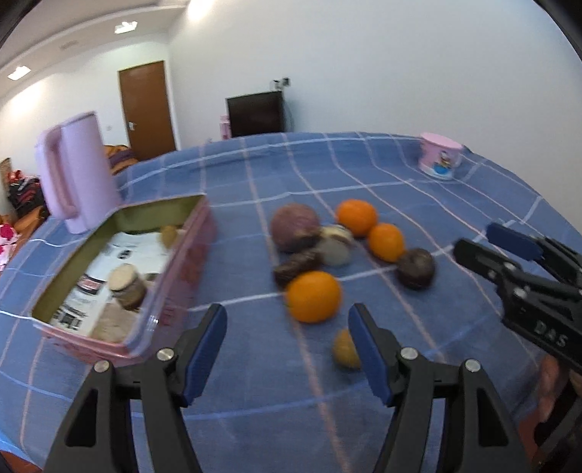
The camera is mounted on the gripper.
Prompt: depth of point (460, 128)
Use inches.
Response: 32.0 inches.

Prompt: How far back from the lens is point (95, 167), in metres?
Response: 0.298 metres.

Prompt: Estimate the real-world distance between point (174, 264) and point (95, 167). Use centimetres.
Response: 33.4 centimetres.

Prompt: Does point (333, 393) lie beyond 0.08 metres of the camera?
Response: Yes.

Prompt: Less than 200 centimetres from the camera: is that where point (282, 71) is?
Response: Yes.

